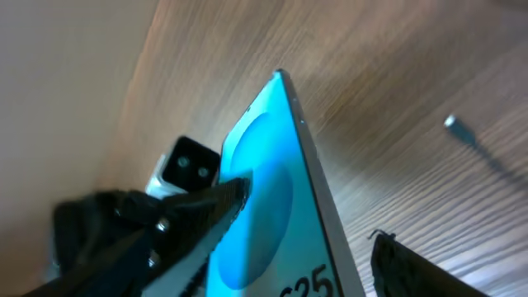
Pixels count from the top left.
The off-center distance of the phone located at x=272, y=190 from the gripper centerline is 0.2 in to the right.
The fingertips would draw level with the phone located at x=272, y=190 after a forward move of 0.8 in.
